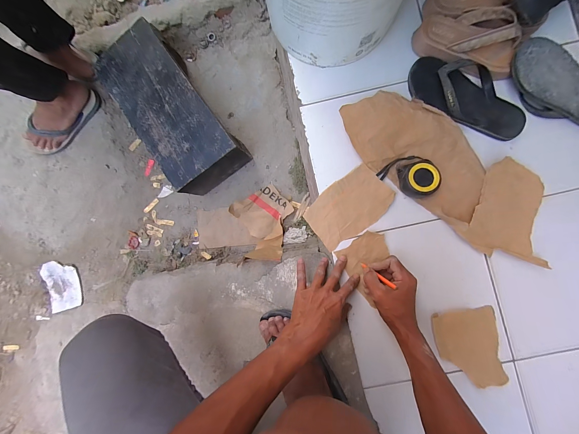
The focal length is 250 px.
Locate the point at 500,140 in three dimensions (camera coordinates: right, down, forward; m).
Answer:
(0.431, -0.157, 0.512)

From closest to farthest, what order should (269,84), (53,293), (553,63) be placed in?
1. (553,63)
2. (269,84)
3. (53,293)

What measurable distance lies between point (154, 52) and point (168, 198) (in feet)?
1.282

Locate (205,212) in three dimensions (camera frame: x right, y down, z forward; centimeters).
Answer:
(-25.9, -1.5, 77.1)

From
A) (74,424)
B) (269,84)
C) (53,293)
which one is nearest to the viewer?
(74,424)

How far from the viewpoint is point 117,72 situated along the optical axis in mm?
649

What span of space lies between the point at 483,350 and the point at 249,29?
3.240 ft

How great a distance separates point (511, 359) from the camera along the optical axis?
1.612 feet

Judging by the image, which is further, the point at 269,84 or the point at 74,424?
the point at 269,84

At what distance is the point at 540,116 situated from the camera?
512 mm

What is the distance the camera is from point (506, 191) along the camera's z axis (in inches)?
19.62

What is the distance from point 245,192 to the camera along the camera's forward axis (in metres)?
0.752

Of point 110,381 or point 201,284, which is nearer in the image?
point 110,381

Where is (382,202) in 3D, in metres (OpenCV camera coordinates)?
(0.193, -0.029, 0.518)

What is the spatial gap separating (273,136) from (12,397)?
1.191 meters

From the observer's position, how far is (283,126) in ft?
2.406

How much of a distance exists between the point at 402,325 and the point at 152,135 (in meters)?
0.699

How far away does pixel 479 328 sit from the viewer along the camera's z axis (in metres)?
0.494

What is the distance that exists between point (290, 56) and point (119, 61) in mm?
456

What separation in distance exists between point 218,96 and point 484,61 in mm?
662

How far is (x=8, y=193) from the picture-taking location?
2.663 ft

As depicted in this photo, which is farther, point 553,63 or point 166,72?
point 166,72

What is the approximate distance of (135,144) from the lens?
79.6cm
